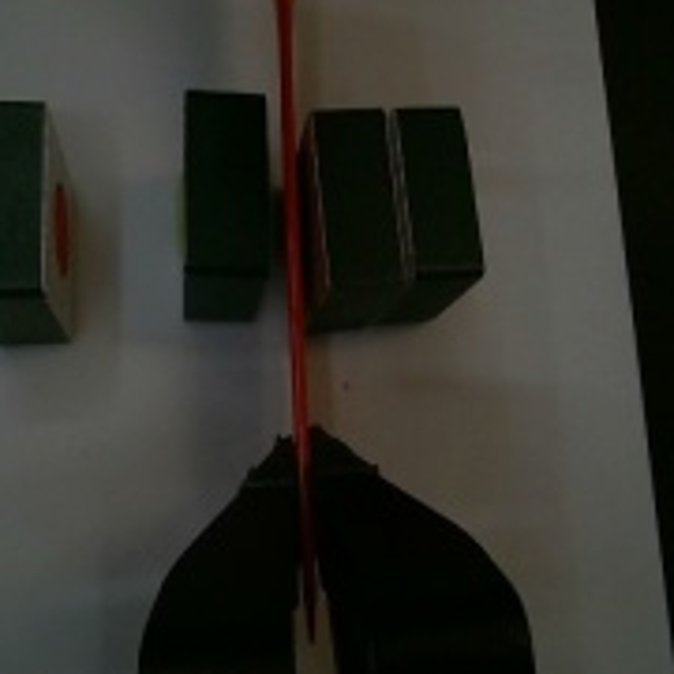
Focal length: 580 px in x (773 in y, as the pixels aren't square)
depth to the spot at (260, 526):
3.7 inches
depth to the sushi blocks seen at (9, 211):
4.7 inches
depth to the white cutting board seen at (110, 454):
5.8 inches
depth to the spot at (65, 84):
6.3 inches
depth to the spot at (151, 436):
5.9 inches
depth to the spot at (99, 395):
5.8 inches
